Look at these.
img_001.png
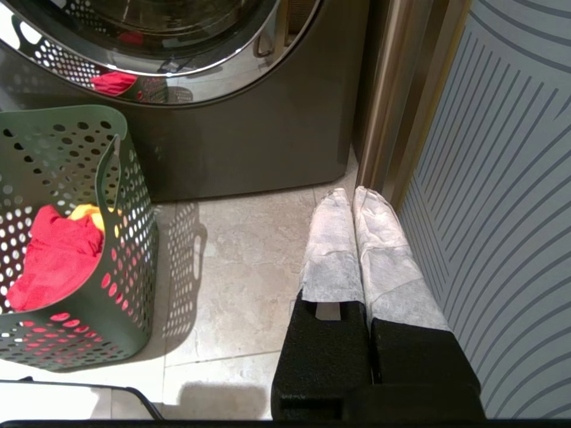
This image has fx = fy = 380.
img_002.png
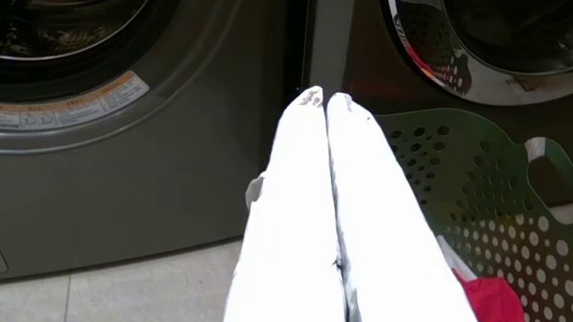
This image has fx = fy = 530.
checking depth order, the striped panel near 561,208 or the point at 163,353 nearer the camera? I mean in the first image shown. striped panel near 561,208
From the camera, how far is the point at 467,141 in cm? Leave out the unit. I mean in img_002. 81.0
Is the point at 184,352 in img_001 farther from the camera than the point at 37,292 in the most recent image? No
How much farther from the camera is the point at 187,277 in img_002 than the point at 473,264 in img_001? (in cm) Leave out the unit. 61.7
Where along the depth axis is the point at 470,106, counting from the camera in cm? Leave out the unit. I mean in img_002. 81.3
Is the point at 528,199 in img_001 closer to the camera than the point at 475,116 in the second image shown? Yes
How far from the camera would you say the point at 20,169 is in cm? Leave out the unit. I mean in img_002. 71.5
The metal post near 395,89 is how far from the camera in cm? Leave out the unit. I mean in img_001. 24.1
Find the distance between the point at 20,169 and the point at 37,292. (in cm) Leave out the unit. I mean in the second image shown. 26.1
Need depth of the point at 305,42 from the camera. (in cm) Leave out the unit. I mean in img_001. 63.1
